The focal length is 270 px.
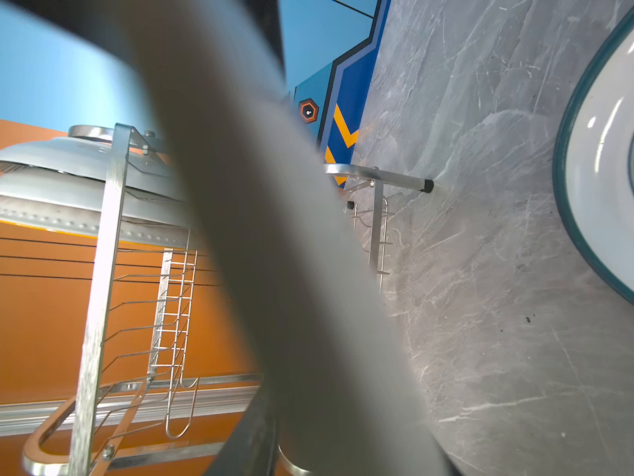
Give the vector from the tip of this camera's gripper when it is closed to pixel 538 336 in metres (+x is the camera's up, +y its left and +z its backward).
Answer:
(-0.023, -0.169, -0.105)

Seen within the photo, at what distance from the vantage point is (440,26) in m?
0.345

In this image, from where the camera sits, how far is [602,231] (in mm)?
136

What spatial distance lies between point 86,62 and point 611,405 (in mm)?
731

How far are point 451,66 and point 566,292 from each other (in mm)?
272

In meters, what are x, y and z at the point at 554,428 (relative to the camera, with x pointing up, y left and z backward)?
(-0.127, -0.171, -0.184)

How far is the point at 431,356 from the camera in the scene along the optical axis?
0.995ft

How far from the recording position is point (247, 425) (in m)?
0.070

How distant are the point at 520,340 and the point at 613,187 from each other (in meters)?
0.129

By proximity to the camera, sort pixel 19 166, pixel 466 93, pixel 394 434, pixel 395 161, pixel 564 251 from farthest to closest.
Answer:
1. pixel 395 161
2. pixel 466 93
3. pixel 19 166
4. pixel 564 251
5. pixel 394 434

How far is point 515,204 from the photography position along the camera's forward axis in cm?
22.7

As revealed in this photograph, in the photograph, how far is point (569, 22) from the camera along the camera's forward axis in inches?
7.82

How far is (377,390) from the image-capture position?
0.252 ft

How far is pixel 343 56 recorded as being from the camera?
20.94 inches

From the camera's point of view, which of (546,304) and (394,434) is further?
(546,304)

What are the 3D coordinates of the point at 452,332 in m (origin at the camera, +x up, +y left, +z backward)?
(-0.094, -0.145, -0.279)

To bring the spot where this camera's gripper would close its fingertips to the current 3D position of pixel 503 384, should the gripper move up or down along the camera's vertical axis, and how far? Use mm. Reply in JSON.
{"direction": "down", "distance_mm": 67}

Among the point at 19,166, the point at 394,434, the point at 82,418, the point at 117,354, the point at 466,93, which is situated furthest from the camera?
the point at 117,354

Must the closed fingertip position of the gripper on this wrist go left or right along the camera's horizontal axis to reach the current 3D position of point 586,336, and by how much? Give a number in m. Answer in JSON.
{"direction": "right", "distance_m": 0.178}

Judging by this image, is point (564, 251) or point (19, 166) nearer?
point (564, 251)

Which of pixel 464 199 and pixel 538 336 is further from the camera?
pixel 464 199

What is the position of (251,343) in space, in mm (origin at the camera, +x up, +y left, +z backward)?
(-27, 18, -75)

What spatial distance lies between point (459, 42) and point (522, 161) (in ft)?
0.589

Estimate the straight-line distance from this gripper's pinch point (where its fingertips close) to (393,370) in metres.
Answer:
0.291

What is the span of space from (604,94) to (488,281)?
0.153 m

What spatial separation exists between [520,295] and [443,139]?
19.1 cm

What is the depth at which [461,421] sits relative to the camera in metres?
0.258
